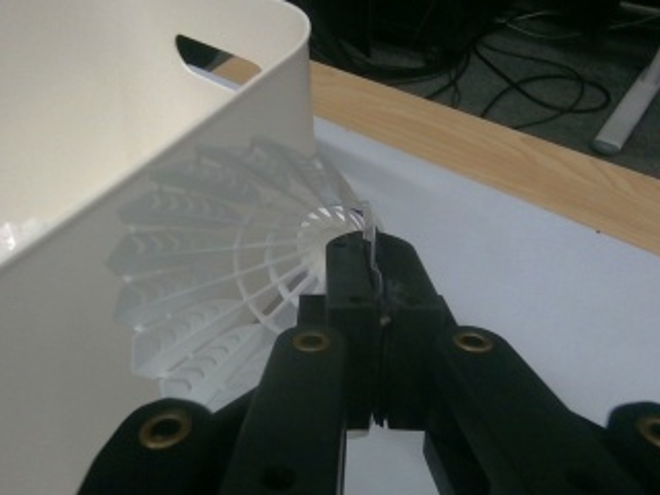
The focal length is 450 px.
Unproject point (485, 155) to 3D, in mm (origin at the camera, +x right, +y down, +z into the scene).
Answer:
(129, -76, 374)

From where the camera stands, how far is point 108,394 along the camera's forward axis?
177 millimetres

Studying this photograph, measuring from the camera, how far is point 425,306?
0.079 m

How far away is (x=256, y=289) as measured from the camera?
15.3 cm

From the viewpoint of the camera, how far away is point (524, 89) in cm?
143.2

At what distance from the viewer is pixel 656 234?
12.38 inches

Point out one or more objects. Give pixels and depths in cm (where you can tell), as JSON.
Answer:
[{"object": "clear plastic shuttlecock", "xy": [215, 273]}, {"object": "white bin", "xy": [40, 186], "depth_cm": 29.1}]

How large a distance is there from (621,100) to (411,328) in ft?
5.173

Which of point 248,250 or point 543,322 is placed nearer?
point 248,250

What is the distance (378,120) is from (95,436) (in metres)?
0.331

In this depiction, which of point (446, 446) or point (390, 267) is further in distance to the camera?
point (390, 267)

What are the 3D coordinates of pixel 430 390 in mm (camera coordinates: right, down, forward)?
(17, 25, 77)

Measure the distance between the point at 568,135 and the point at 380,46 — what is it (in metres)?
0.673

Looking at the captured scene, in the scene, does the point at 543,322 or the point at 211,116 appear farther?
the point at 543,322

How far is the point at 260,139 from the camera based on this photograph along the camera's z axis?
0.571 feet

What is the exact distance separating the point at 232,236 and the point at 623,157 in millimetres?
1372

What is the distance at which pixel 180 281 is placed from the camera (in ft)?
0.492

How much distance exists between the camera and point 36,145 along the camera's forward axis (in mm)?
277
